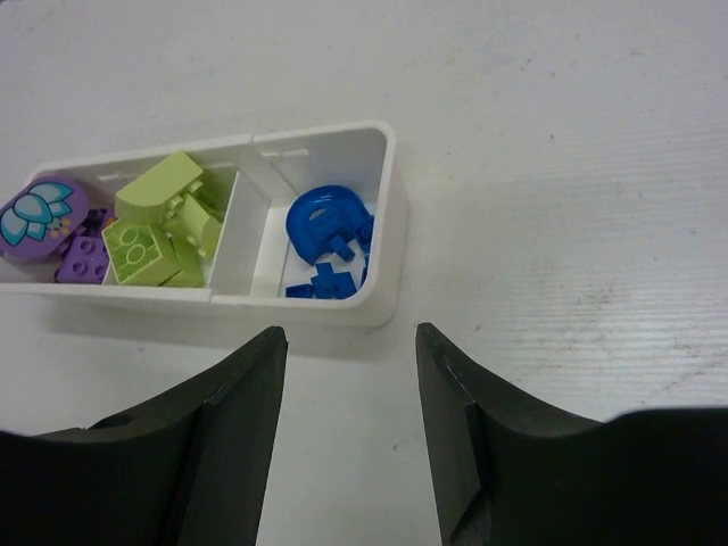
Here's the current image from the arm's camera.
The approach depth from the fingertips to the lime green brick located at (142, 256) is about 10.1 centimetres.
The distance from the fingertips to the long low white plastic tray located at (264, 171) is 16.1 centimetres.
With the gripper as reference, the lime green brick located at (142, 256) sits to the left.
